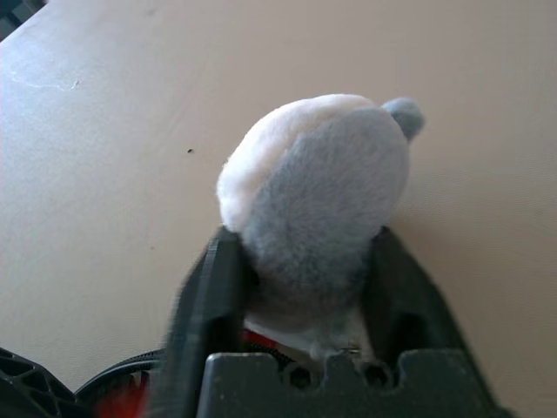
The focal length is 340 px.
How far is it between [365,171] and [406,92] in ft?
0.38

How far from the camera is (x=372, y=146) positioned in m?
0.09

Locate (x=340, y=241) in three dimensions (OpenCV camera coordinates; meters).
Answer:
(0.019, 0.009, 0.097)

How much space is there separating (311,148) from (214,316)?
0.161ft

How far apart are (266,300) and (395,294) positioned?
3.7 cm

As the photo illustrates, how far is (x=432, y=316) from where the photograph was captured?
2.99 inches

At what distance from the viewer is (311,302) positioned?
9.7cm

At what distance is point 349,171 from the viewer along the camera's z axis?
94mm

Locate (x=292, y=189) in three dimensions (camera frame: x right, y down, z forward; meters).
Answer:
(0.005, -0.005, 0.093)

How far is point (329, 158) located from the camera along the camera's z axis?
0.303 ft

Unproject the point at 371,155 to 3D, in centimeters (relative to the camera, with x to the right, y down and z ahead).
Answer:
(2.7, -1.5, 9.5)

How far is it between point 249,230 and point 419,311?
1.89 inches

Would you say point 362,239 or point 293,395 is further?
point 362,239

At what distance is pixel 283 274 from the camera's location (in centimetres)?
9.6

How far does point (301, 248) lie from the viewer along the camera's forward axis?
95 millimetres

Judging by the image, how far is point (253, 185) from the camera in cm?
9.7

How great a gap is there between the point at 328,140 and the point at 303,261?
0.03 metres

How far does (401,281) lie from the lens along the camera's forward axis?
85mm

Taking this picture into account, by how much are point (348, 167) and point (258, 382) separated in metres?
0.06

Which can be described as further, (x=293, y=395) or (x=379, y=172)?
(x=379, y=172)
